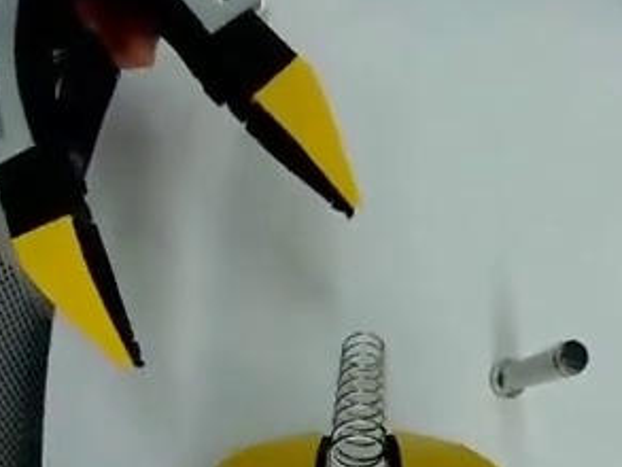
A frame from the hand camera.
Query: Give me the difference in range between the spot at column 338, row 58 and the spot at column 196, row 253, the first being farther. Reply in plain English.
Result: Estimated 49 mm.
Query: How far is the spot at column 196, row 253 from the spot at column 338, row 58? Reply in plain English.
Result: Roughly 141 mm.
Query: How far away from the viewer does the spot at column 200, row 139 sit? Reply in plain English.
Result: The camera is 231 mm from the spot at column 200, row 139.
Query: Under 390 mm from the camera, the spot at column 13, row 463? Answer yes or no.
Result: Yes
